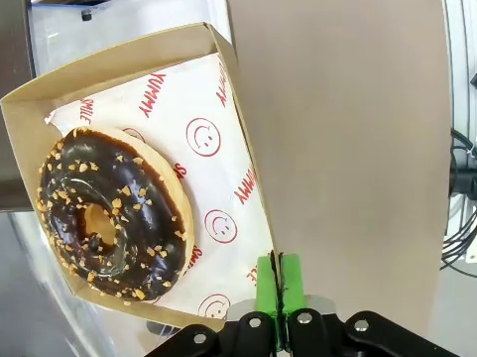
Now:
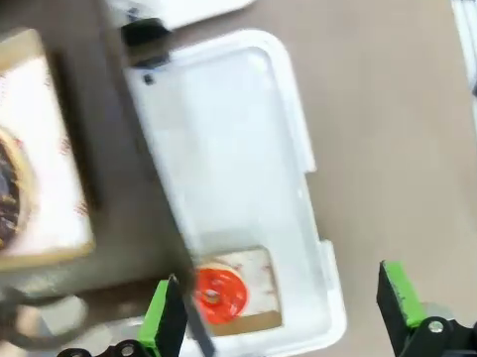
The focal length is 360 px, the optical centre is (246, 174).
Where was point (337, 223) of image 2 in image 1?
[267, 191]
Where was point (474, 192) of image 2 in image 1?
[439, 191]
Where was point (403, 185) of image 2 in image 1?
[348, 164]
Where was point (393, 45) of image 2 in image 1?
[355, 2]
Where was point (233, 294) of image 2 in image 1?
hidden
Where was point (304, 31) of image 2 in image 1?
out of view
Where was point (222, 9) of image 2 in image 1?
out of view
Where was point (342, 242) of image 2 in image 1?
[271, 213]
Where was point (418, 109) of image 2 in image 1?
[378, 80]
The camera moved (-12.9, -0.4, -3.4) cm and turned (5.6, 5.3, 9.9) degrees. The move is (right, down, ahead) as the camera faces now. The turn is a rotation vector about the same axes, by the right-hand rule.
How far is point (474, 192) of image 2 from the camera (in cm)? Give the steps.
Same point in image 1: (439, 191)
Lens distortion: too large to triangulate
Depth by eye ≈ 45.6 cm
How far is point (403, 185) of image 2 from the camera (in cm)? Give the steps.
Same point in image 1: (348, 164)
Lens distortion: too large to triangulate
Depth by eye ≈ 45.3 cm
